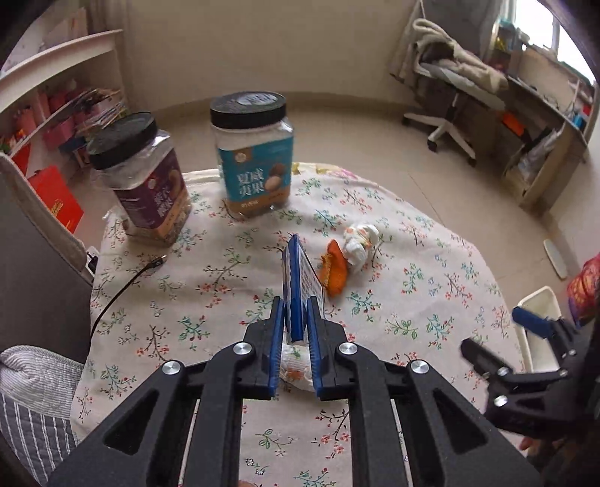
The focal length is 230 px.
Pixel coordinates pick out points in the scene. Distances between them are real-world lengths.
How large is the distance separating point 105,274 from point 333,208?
0.358m

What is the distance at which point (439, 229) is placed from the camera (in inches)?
14.08

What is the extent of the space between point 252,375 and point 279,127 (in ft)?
0.827

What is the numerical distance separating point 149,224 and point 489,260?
1000mm

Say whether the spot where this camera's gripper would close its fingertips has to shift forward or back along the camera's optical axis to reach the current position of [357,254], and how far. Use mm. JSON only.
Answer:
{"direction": "forward", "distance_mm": 133}

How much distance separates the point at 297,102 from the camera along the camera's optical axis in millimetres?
1278

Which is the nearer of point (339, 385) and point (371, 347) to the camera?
point (339, 385)

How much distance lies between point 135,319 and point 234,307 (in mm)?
131

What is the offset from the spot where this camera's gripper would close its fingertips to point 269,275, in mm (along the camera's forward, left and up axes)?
(142, 31, 3)

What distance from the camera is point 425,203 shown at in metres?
0.786

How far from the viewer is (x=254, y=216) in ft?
1.045

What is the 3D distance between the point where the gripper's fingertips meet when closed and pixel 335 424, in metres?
0.153

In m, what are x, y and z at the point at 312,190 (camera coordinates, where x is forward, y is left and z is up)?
(0.364, -0.027, 0.093)

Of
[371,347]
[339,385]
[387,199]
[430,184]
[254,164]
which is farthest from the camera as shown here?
[430,184]

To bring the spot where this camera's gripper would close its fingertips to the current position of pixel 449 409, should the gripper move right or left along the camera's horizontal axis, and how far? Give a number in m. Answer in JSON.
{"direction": "right", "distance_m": 0.045}

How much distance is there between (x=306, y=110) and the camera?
4.044 feet

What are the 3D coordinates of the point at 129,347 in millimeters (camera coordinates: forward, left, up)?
(202, 196, -118)

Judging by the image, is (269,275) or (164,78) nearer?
(269,275)

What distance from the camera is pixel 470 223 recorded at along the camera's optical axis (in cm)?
74.6

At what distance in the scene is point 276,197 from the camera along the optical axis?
1.044ft

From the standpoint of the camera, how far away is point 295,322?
0.105 metres

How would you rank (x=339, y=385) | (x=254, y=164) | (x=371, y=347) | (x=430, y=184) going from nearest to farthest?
(x=339, y=385) → (x=371, y=347) → (x=254, y=164) → (x=430, y=184)

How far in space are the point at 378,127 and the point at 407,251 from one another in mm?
1171

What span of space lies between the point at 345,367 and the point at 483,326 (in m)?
0.313

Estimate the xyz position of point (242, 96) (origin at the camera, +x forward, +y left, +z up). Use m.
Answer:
(0.243, 0.068, 0.194)

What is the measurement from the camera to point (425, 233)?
13.09 inches
